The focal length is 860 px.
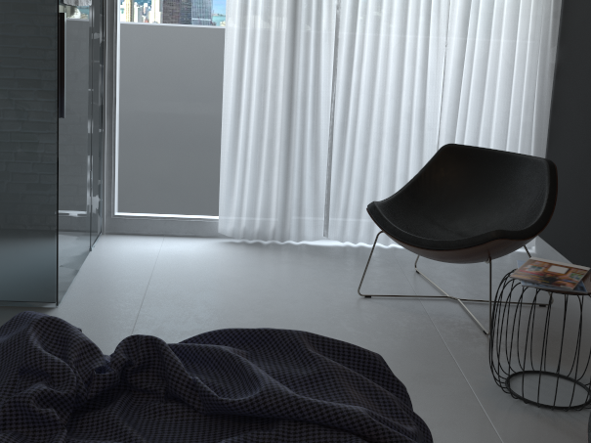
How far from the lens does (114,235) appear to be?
494 centimetres

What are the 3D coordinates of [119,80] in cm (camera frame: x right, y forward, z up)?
(-99, 479, 79)

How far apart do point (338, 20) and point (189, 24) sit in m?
0.83

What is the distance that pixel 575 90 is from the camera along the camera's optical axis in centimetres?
450

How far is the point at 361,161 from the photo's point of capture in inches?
191

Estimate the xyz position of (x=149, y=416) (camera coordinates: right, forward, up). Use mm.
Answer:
(-294, 1770, -391)

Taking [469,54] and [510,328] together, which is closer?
[510,328]

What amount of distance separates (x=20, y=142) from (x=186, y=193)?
1.48 meters

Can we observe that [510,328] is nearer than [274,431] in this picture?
No

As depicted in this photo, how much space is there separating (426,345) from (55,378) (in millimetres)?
2131

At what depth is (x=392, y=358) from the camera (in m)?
3.46

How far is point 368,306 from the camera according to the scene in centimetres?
402

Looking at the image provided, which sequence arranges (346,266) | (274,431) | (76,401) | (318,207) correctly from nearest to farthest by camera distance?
(274,431) < (76,401) < (346,266) < (318,207)

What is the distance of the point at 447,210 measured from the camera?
4.29 meters

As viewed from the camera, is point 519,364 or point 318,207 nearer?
point 519,364

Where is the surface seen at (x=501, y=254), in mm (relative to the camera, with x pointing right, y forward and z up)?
(897, 3788, -142)

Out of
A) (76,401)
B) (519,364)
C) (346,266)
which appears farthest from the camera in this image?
(346,266)

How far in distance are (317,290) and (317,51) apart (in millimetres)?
1336

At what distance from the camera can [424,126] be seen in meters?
4.82

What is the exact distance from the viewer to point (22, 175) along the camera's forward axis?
364cm

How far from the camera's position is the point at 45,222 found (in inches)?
146

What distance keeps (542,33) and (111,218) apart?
8.66 ft

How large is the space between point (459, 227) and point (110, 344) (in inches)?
69.8
